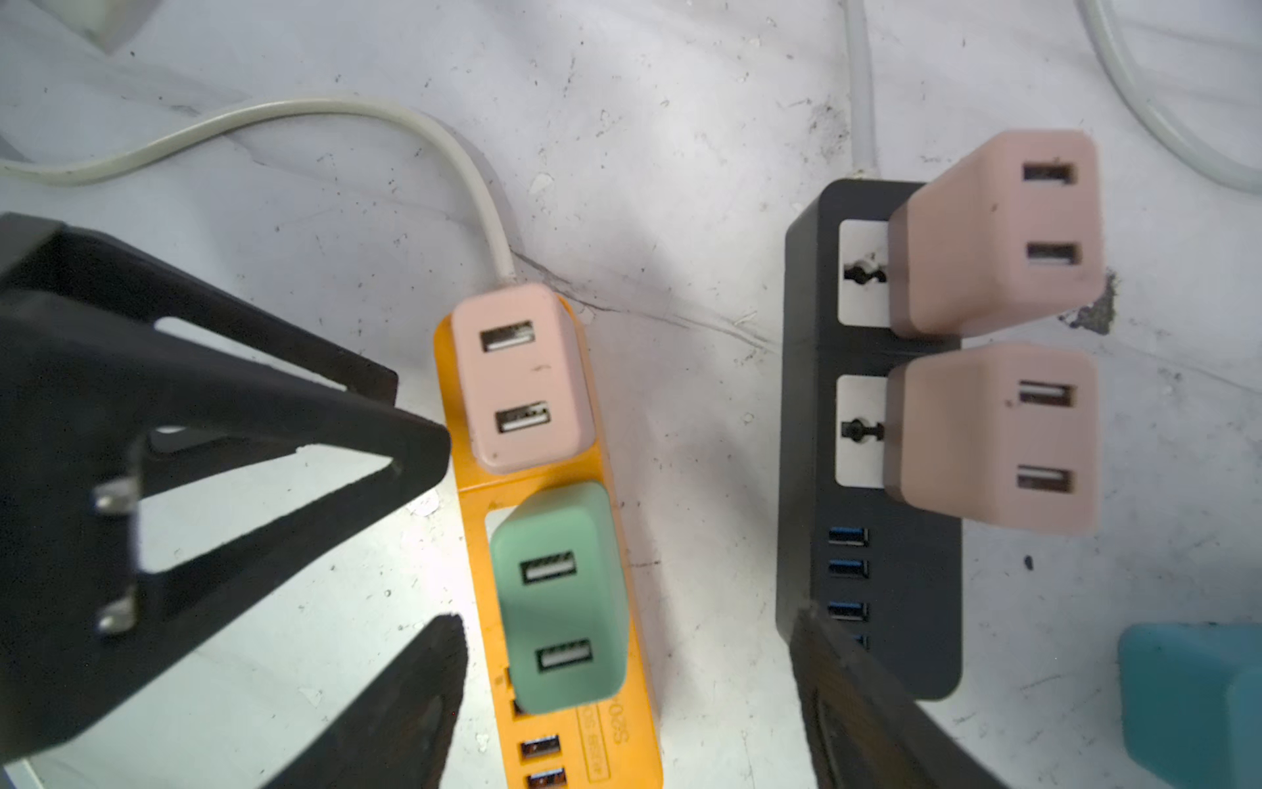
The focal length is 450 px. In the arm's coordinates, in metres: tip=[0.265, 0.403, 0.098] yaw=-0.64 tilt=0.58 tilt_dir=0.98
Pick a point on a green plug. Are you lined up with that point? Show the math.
Green plug: pixel (554, 544)
Where the gripper would land: (618, 626)
Error right in the picture ~ -0.014 m
Error up in the picture ~ 0.017 m
Picture right, in the arm's axes = (cos(yaw), sin(yaw)) = (cos(-0.64), sin(-0.64)) = (0.802, -0.597)
Picture up, in the arm's axes = (-sin(yaw), cos(yaw)) = (0.597, 0.802)
Move = error right * picture right + error up * picture up = -0.014 * (0.802, -0.597) + 0.017 * (0.597, 0.802) = (-0.001, 0.022) m
New position = tip + move = (0.265, 0.403) + (-0.001, 0.022) = (0.264, 0.425) m
Distance to move = sqrt((-0.001)**2 + 0.022**2) = 0.022 m
Lined up (within 0.02 m)? 0.022 >= 0.02, so no
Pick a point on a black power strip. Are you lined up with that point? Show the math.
Black power strip: pixel (869, 554)
Where the gripper would land: (618, 626)
Error right in the picture ~ 0.080 m
Error up in the picture ~ 0.003 m
Picture right, in the arm's axes = (cos(yaw), sin(yaw)) = (cos(-0.64), sin(-0.64)) = (0.802, -0.597)
Picture up, in the arm's axes = (-sin(yaw), cos(yaw)) = (0.597, 0.802)
Move = error right * picture right + error up * picture up = 0.080 * (0.802, -0.597) + 0.003 * (0.597, 0.802) = (0.066, -0.045) m
New position = tip + move = (0.265, 0.403) + (0.066, -0.045) = (0.331, 0.358) m
Distance to move = sqrt(0.066**2 + (-0.045)**2) = 0.080 m
Lined up (within 0.02 m)? 0.080 >= 0.02, so no
